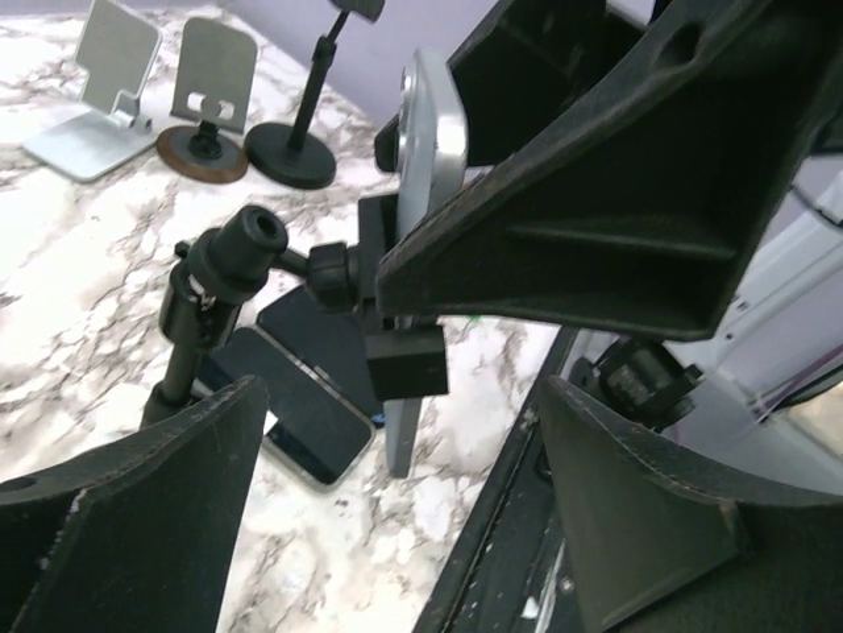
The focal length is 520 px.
sideways move to the phone located at (318, 435):
left: 7.8 cm
approach-axis distance from the gripper tips to the phone located at (318, 435):
11.2 cm
